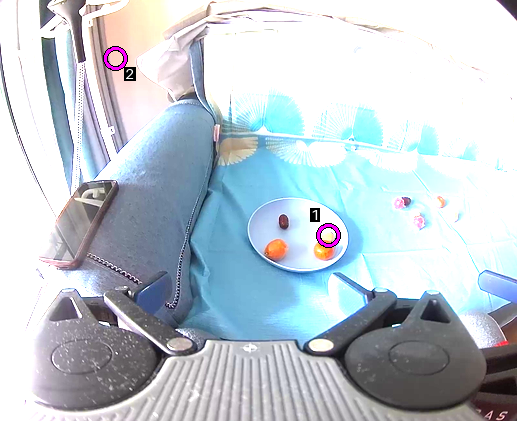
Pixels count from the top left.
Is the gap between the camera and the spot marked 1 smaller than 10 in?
no
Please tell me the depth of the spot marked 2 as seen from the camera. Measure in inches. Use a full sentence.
Looking through the camera, the spot marked 2 is about 29.0 in away.
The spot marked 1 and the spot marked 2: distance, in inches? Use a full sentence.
As the crow flies, the spot marked 1 to the spot marked 2 is 41.5 in.
